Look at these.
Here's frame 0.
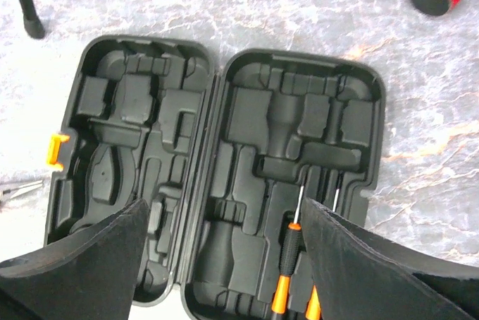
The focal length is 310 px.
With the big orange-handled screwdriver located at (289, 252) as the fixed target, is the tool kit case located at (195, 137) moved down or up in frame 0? down
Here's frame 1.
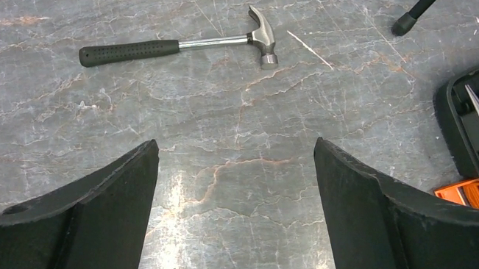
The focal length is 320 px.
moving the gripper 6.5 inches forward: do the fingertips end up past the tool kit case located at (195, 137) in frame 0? yep
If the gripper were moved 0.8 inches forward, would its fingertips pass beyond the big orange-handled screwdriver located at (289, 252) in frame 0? nope
